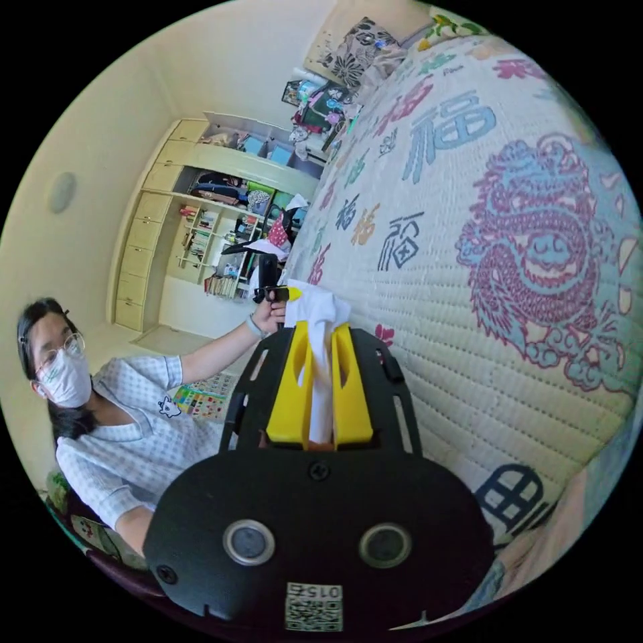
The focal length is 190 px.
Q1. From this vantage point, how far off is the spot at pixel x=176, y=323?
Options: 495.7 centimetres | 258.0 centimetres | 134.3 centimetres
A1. 258.0 centimetres

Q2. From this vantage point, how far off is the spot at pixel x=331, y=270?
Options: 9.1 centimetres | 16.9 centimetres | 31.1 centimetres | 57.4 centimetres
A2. 31.1 centimetres

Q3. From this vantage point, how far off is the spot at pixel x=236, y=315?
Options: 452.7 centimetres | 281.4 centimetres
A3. 281.4 centimetres

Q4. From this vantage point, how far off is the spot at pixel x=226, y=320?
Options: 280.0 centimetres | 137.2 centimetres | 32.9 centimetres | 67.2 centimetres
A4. 280.0 centimetres

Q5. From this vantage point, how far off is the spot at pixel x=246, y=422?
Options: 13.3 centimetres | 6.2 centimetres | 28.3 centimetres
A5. 6.2 centimetres

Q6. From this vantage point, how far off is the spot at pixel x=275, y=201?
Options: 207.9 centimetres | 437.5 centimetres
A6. 207.9 centimetres

